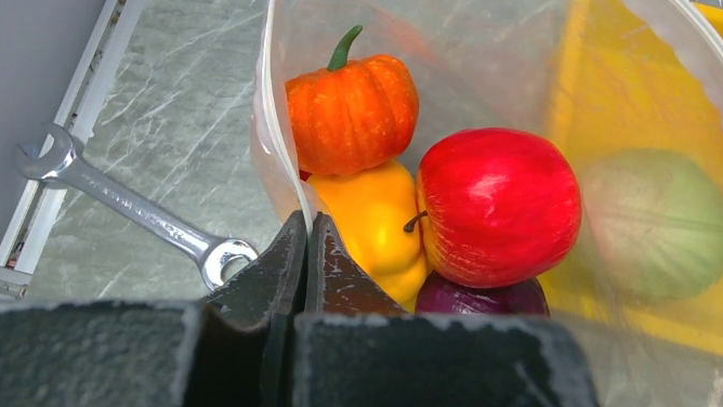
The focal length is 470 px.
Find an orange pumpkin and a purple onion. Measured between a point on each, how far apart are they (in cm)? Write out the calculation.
Orange pumpkin: pixel (351, 113), depth: about 22.9 cm
Purple onion: pixel (477, 296), depth: about 22.5 cm
Difference in the image plane: about 10.8 cm
Depth difference = 22.9 - 22.5 = 0.4 cm
Straight-line distance = sqrt(difference in the image plane^2 + depth difference^2) = sqrt(10.8^2 + 0.4^2) = 10.8 cm
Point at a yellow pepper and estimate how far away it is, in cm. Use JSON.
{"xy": [369, 219], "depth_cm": 23.3}
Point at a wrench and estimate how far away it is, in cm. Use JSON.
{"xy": [126, 202], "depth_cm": 35.7}
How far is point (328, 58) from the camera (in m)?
0.240
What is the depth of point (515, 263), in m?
0.204
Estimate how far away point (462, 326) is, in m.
0.034
